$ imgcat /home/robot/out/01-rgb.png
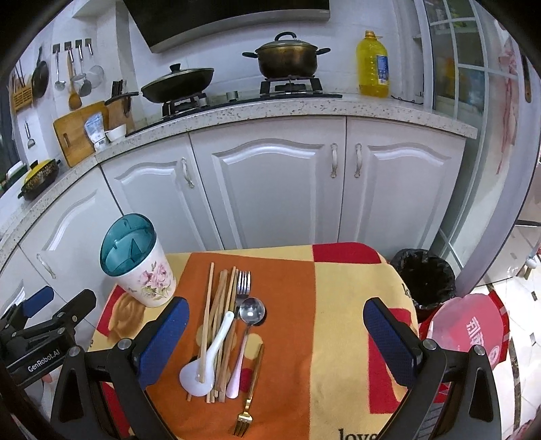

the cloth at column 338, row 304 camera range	311 mm
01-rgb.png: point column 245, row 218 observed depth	723 mm
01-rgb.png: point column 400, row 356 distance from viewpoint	64 mm
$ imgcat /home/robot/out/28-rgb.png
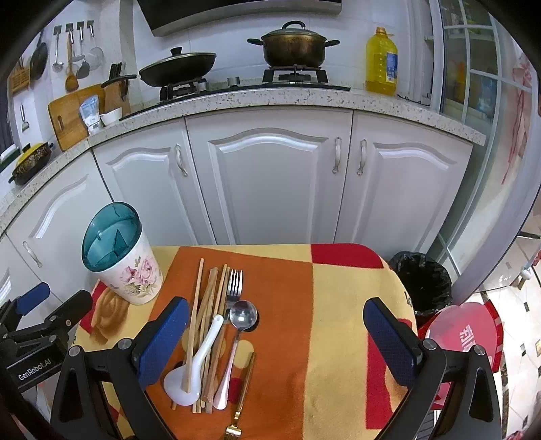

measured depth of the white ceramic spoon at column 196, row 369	218 mm
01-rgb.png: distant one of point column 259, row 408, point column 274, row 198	Point column 274, row 198
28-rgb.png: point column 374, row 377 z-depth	208 mm
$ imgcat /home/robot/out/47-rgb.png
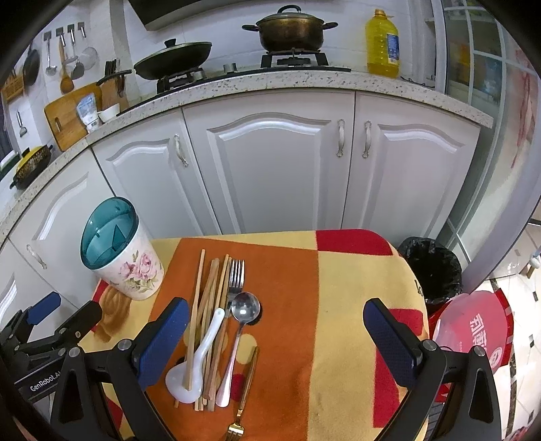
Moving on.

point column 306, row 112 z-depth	434 mm
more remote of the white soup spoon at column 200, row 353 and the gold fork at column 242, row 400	The white soup spoon
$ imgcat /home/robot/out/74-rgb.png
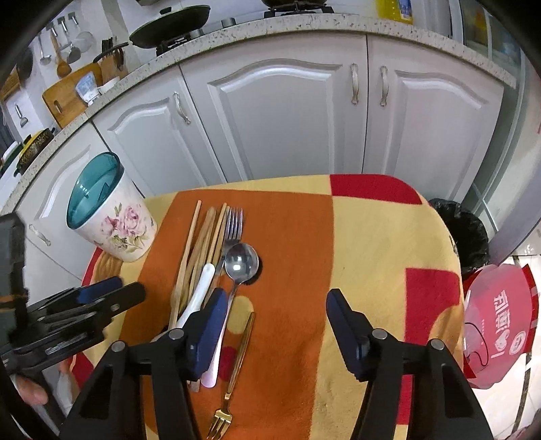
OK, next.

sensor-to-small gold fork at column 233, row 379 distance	163 mm
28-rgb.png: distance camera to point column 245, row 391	208 mm
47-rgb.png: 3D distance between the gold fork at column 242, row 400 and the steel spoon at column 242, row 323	107 mm
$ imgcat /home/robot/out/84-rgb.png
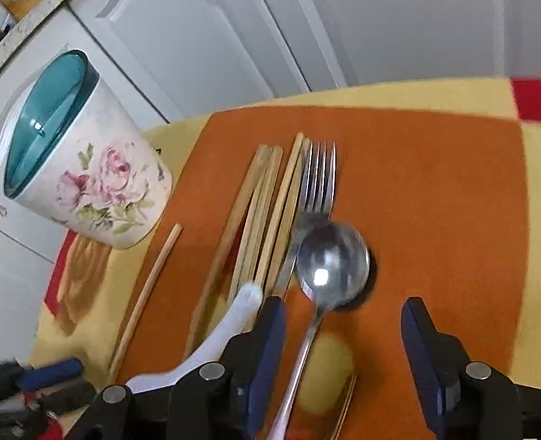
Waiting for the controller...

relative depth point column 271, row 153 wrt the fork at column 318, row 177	31 mm
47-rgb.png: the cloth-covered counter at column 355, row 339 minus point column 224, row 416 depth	53 mm
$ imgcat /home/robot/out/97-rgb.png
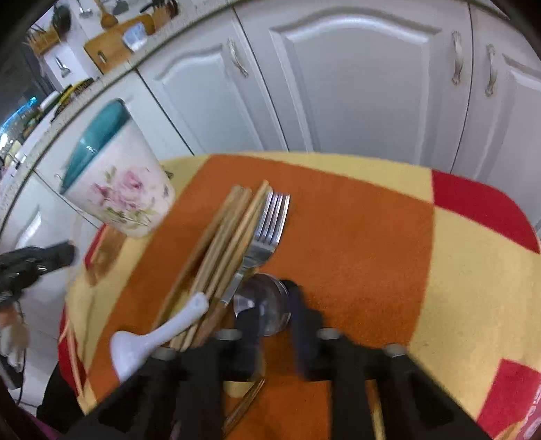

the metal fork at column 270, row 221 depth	171 mm
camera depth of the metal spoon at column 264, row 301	114 mm
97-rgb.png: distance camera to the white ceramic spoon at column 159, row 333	133 mm
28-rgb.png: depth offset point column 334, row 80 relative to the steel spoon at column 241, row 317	477 mm
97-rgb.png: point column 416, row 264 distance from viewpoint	117 mm
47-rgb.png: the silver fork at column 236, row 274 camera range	317 mm
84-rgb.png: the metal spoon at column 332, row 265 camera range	159 mm
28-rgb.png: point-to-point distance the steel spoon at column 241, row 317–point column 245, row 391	104 mm
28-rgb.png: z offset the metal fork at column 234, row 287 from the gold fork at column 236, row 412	139 mm
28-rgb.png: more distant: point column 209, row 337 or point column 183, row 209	Point column 183, row 209
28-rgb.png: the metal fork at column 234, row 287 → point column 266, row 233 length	434 mm
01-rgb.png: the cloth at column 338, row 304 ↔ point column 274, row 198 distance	430 mm
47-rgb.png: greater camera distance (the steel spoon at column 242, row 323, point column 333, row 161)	Point column 333, row 161
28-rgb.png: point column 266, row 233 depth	745 mm
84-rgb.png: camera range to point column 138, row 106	807 mm
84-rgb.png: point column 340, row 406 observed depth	141 mm
